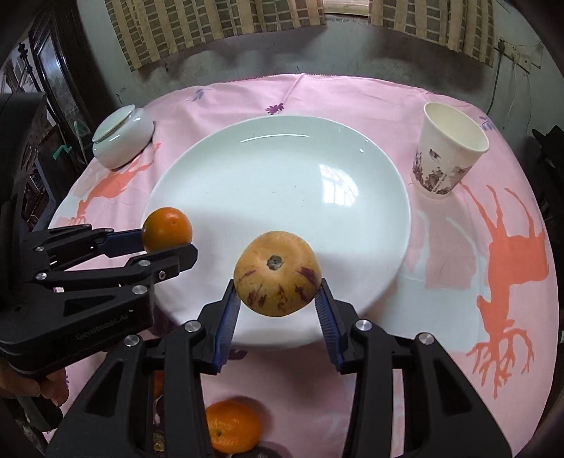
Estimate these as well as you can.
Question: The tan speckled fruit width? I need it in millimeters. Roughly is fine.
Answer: roughly 43 millimeters

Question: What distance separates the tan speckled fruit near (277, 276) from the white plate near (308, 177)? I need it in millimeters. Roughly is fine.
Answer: Roughly 149 millimeters.

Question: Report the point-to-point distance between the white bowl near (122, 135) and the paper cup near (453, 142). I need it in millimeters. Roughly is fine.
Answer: Roughly 458 millimeters.

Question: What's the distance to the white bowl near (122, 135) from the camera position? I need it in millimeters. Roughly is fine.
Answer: Close to 282 millimeters.

